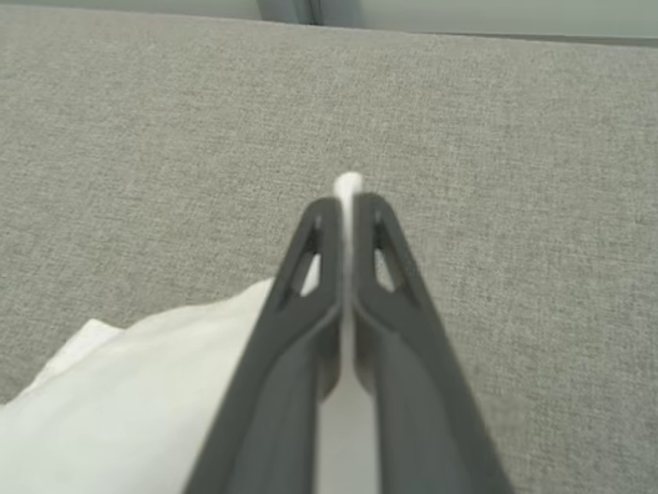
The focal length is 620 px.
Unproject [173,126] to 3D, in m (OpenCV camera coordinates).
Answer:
(-0.063, -0.049, 0.246)

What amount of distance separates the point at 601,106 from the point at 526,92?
27 millimetres

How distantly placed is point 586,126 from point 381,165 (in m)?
0.08

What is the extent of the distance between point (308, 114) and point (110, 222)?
0.09 m

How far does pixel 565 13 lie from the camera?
0.54 meters

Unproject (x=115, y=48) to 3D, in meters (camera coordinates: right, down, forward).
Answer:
(-0.101, -0.093, 0.278)

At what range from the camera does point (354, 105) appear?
0.789 feet

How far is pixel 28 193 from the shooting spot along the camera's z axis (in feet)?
0.78

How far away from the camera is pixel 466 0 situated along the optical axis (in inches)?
21.85

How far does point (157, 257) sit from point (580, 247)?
0.460 feet

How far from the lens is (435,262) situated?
201 millimetres

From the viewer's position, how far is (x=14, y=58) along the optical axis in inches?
11.15

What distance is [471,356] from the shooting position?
18.6 cm

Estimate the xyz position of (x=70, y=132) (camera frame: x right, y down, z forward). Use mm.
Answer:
(-108, -47, 251)

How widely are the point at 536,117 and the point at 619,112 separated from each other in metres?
0.03

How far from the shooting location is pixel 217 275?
0.683ft

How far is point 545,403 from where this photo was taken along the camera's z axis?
0.583ft

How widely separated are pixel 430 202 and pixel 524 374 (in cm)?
6.3
